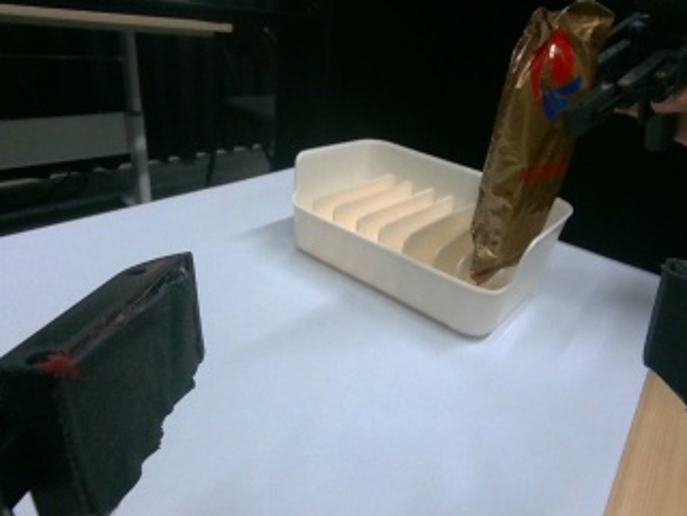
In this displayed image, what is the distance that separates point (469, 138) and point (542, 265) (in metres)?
0.71

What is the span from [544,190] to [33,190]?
2.19 metres

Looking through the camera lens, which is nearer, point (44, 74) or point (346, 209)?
point (346, 209)

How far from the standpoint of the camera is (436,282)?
0.36m

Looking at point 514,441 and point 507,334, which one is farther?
point 507,334

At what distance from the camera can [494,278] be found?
14.11 inches

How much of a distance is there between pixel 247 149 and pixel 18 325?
8.296ft

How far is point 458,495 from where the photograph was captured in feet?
0.81

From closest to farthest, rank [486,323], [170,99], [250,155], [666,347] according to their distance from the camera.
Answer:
[666,347] → [486,323] → [170,99] → [250,155]

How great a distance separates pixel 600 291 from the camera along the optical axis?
0.46 meters

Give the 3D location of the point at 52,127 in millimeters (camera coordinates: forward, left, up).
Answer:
(1591, 945, 424)

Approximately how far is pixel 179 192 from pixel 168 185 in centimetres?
9.9

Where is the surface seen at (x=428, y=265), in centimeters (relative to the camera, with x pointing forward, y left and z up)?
(35.9, -6.6, -0.6)

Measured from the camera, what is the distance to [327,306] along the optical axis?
1.274ft

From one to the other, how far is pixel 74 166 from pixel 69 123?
1.841 ft

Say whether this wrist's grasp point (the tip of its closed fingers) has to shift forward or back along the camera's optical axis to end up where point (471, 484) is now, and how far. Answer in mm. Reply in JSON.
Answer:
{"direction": "forward", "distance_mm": 139}

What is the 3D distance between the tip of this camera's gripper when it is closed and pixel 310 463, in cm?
18.2

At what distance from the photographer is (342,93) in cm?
147.3

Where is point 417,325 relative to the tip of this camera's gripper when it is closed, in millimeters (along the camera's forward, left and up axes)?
(263, -42, -47)

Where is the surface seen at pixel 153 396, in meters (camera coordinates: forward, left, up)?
(0.075, 0.030, -0.022)

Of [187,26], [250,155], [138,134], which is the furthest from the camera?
[250,155]

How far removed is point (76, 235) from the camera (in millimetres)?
453

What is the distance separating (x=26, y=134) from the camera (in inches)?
61.17

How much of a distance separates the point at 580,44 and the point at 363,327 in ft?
0.82

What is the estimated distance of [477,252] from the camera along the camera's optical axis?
0.35m

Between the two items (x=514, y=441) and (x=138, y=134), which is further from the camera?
(x=138, y=134)

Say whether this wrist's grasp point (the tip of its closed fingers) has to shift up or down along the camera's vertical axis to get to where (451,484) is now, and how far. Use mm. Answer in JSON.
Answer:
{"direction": "down", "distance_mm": 117}
